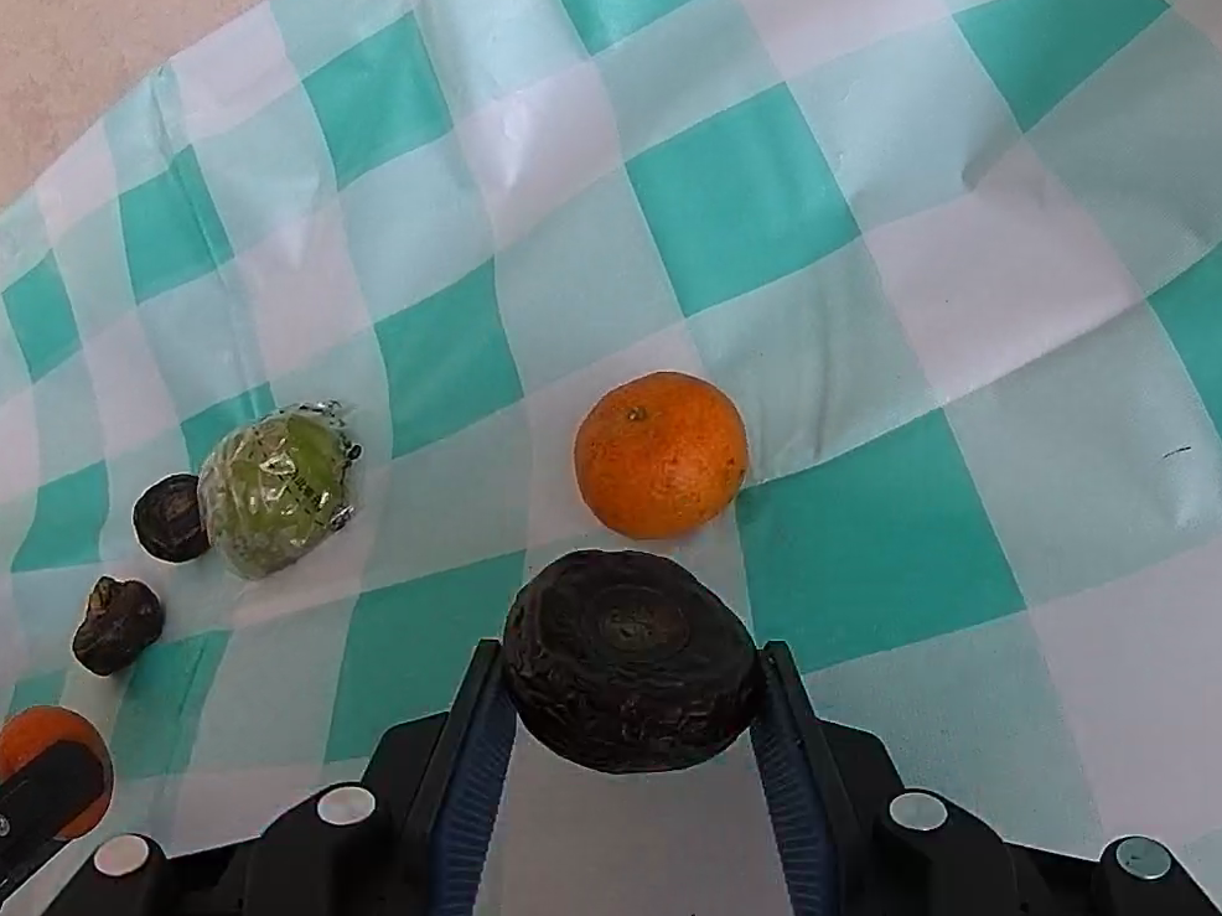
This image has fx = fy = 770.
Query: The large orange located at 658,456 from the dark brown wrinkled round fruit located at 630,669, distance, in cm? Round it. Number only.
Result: 7
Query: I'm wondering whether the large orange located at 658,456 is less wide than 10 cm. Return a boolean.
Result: true
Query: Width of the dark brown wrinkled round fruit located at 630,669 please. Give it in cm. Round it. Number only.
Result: 4
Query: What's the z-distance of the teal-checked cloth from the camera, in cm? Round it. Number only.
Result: 15
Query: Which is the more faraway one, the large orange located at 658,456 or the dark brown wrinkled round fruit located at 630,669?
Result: large orange
